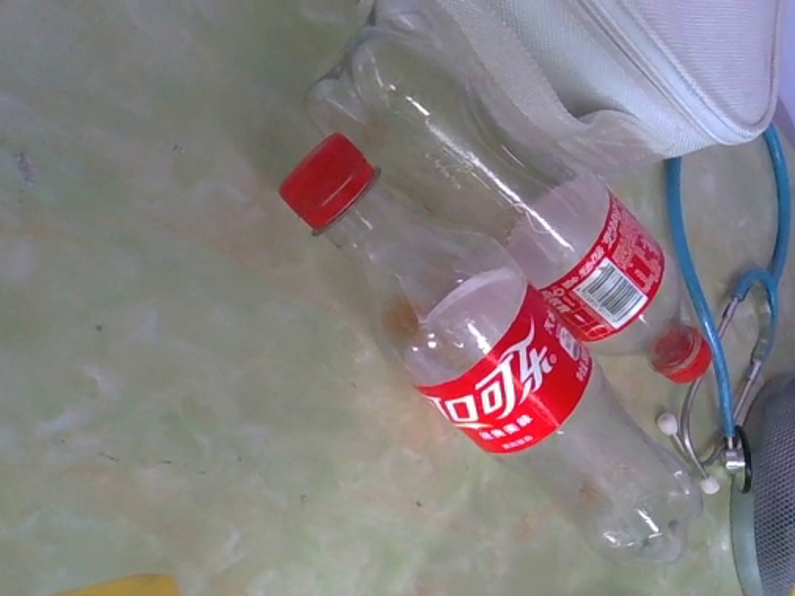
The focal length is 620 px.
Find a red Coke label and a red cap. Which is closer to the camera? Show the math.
Red Coke label: at (527, 386), depth ≈ 22.8 cm
Red cap: at (335, 173), depth ≈ 19.7 cm
Comparison: 19.7 < 22.8
Closer: red cap
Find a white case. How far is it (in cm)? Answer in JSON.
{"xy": [635, 82], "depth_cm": 25.5}
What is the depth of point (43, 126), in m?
0.182
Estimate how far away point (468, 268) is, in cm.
22.1
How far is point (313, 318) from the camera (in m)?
0.237
